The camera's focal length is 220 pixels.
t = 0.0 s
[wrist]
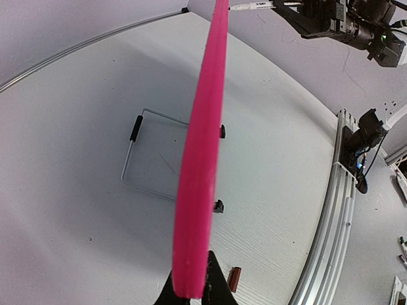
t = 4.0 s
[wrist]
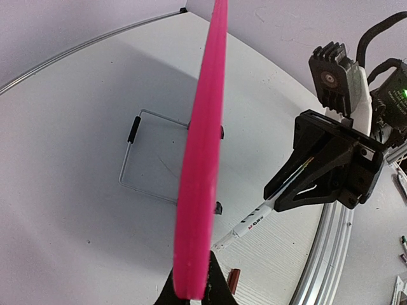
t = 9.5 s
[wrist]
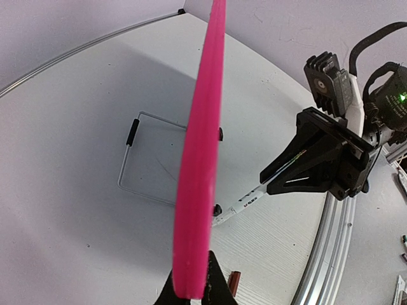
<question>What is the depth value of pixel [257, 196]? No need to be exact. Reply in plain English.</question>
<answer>8 inches.</answer>
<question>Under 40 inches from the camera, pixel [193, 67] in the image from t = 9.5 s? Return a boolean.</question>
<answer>true</answer>
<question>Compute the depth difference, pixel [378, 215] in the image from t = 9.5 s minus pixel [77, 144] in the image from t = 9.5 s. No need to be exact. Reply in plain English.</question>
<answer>5 inches, approximately.</answer>
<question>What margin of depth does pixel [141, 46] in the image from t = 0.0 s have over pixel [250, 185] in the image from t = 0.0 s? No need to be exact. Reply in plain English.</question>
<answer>Estimated 5 inches.</answer>
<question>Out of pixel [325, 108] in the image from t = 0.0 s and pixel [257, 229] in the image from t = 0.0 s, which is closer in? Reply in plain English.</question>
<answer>Pixel [257, 229] in the image from t = 0.0 s.</answer>
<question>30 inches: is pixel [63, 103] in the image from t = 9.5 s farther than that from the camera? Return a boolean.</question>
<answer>false</answer>
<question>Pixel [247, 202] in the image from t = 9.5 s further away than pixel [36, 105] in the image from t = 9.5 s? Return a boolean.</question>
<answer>false</answer>
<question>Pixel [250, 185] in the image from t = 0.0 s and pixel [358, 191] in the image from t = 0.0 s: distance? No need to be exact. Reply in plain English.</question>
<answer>roughly 15 inches</answer>
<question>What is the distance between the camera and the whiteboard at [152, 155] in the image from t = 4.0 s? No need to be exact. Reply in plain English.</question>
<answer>15 inches from the camera.</answer>
